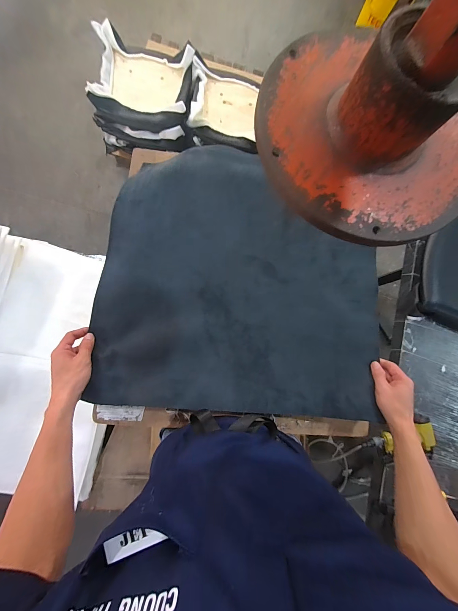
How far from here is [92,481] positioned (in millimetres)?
1181

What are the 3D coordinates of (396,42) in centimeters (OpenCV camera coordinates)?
(7.1, -11.2, 10.6)

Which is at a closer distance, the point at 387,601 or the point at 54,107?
the point at 387,601

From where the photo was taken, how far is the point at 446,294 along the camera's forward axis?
3.611 ft

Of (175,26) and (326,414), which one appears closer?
(326,414)

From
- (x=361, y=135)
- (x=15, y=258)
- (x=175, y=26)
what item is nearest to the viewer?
(x=361, y=135)

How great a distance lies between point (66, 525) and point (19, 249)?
1.256 metres

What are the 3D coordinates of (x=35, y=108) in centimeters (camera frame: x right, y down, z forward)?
(-121.4, -123.5, 155.4)

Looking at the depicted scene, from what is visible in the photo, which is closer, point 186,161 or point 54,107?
point 186,161

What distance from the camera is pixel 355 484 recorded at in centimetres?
163.4

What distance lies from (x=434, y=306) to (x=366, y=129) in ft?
3.536

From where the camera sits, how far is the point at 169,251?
1.774ft

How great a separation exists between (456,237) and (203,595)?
1373 mm

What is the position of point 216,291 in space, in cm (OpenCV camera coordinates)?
(-2.7, -3.1, 55.0)

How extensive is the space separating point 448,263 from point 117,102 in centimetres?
178.0

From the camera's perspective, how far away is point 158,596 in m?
0.169

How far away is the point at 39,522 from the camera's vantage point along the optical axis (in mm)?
320

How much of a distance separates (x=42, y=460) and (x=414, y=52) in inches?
21.44

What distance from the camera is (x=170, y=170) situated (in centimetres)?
56.1

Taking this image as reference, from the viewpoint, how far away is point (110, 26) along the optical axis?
1.264 metres

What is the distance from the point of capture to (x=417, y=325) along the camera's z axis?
3.151 feet

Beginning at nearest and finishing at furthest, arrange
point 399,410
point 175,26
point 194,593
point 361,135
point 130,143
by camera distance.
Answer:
point 361,135
point 194,593
point 399,410
point 130,143
point 175,26

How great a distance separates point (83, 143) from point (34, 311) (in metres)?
1.128
